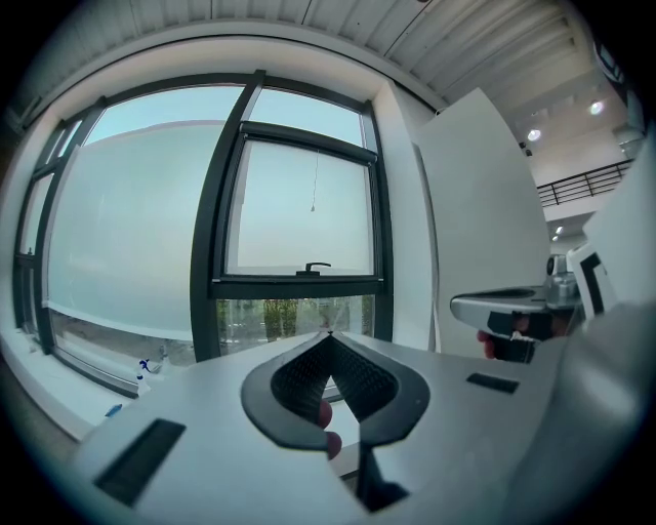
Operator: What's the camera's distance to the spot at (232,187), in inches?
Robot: About 24.4 inches
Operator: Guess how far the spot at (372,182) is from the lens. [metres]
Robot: About 0.903 metres
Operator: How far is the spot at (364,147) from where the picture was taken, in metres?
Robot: About 1.034 metres
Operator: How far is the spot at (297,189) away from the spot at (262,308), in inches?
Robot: About 25.7 inches
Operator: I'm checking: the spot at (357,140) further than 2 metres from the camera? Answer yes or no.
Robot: No
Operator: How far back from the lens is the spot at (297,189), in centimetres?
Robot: About 80.3 centimetres
